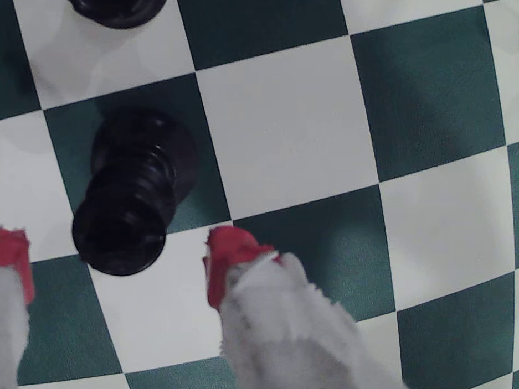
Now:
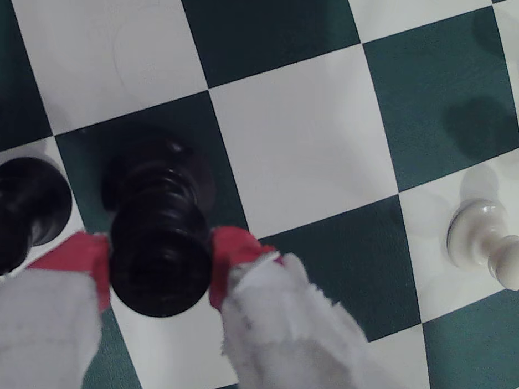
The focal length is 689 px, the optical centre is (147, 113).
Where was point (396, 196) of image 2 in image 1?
[481, 7]
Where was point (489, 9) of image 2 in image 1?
out of view
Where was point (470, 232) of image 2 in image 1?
out of view
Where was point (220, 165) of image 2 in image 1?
out of view
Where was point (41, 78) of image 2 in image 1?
out of view
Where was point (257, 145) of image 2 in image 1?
out of view
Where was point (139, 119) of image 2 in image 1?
out of view
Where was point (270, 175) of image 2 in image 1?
out of view
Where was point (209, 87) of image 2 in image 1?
out of view
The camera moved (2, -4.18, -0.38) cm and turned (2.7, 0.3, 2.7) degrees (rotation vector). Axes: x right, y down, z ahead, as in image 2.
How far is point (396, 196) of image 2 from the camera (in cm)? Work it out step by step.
Same point in image 1: (481, 7)
Lens distortion: too large to triangulate
Estimated depth ≈ 14.9 cm
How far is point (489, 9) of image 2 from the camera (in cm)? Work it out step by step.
Same point in image 1: out of view, so can't triangulate
Estimated depth ≈ 14.2 cm
